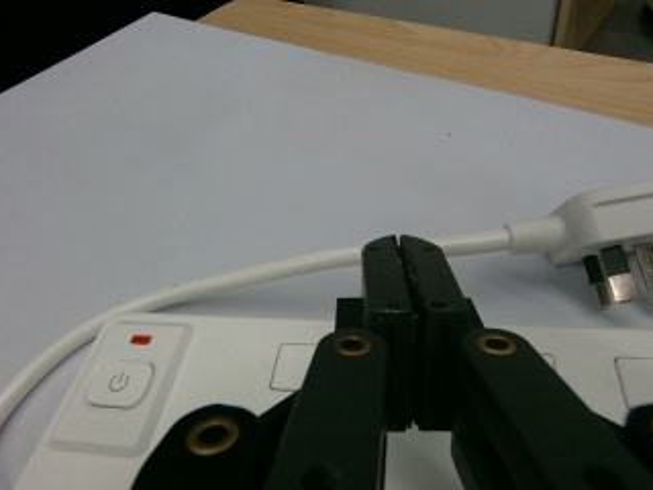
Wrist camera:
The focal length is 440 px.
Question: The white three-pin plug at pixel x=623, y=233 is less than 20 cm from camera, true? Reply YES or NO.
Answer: YES

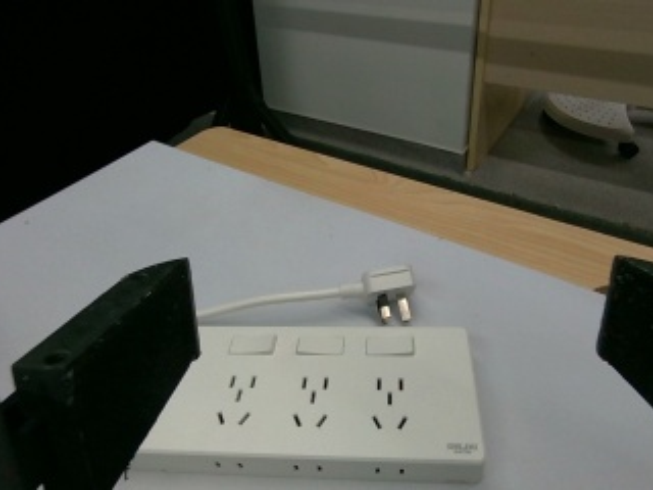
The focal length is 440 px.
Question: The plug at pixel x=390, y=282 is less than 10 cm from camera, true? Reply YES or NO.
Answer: NO

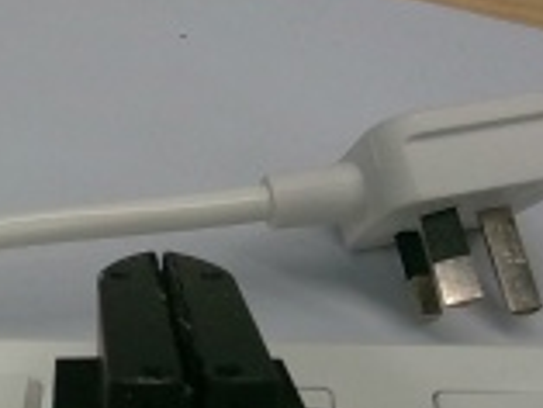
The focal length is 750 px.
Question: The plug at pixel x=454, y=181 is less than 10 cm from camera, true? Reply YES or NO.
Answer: NO

